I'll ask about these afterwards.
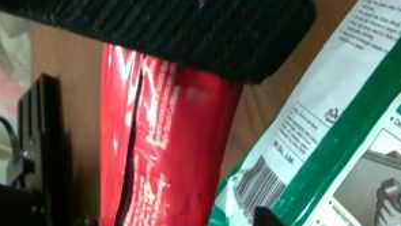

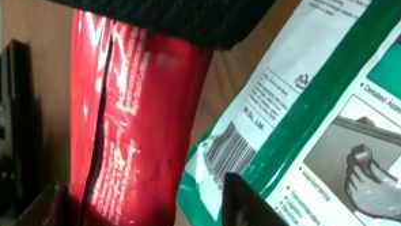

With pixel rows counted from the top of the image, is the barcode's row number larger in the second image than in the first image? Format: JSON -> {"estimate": "no"}
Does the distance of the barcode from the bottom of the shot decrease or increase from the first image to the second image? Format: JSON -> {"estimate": "increase"}
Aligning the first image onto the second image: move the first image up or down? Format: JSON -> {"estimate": "up"}
